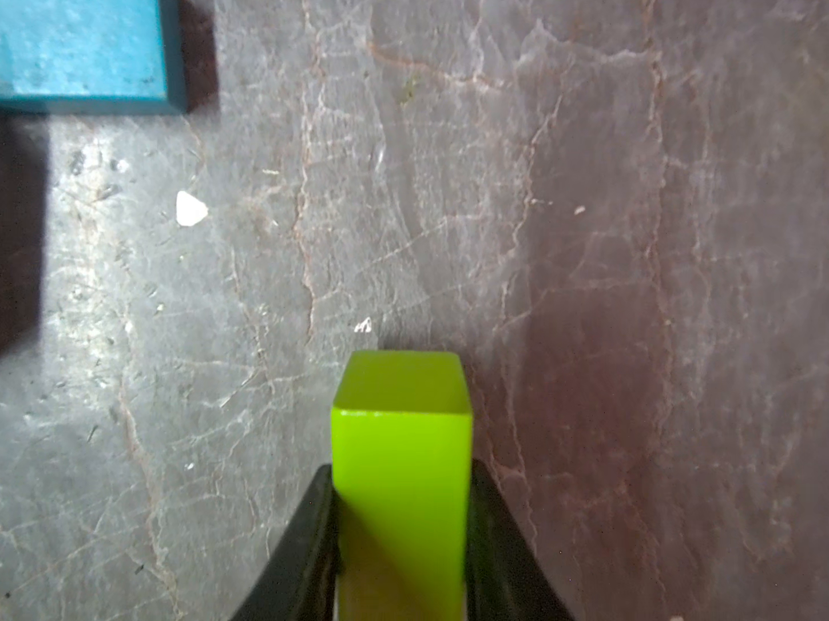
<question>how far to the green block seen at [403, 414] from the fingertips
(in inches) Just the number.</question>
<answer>1.1</answer>
